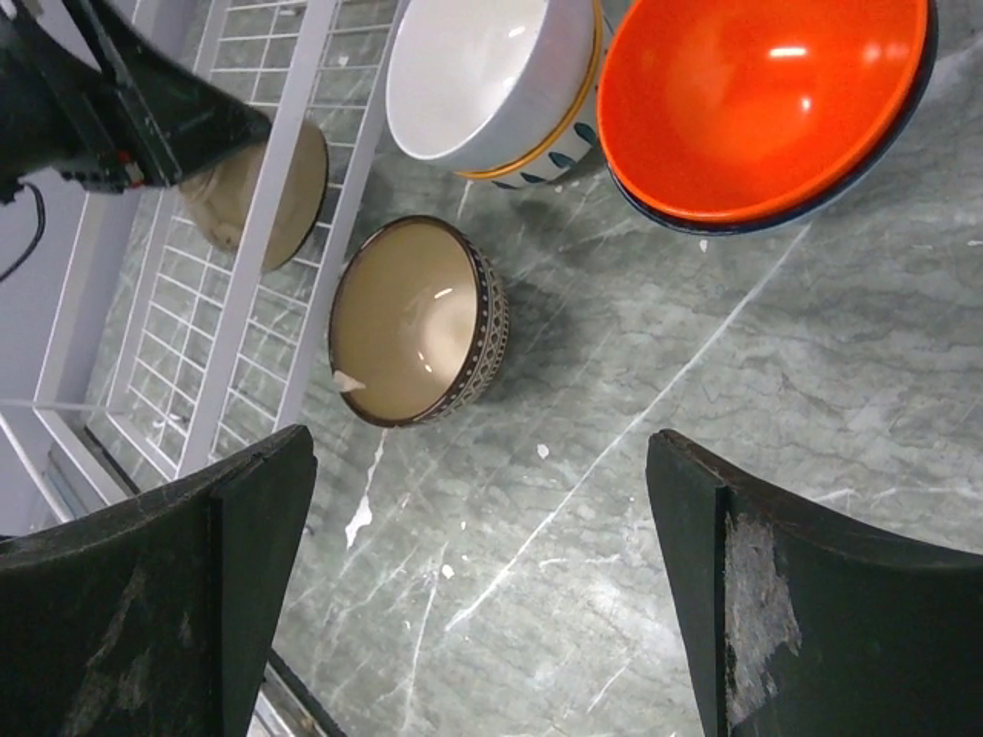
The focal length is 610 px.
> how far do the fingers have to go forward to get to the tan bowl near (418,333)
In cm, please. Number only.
16.6
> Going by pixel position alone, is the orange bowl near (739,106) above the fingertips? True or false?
true
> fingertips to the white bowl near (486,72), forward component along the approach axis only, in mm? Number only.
211
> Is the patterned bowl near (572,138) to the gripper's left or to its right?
right
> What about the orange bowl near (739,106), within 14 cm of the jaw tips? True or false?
false
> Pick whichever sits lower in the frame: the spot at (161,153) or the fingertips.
the fingertips
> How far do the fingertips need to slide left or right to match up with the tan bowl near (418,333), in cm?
left 4.9
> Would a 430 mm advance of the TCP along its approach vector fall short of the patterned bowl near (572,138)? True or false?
false
